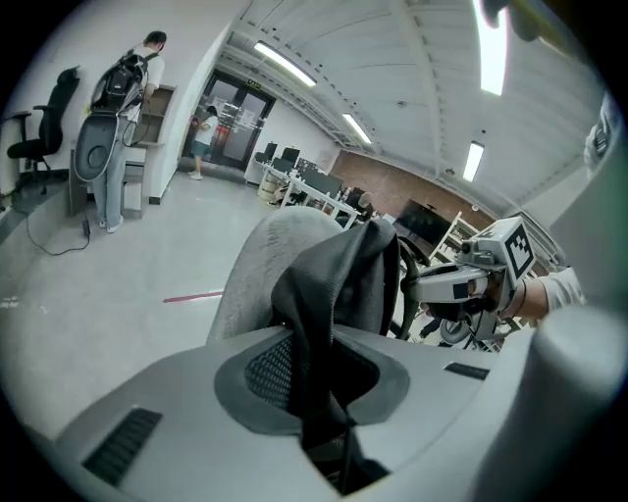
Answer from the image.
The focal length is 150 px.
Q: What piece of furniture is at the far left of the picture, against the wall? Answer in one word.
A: Chair
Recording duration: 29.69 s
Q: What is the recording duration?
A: The recording duration is 29.69 s.
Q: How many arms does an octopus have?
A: Eight arms
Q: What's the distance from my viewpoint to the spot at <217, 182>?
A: roughly 9.4 ft
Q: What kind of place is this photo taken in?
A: It is an indoor workspace with desks, equipment and a smooth grey floor.
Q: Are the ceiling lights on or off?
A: The ceiling lights are on.
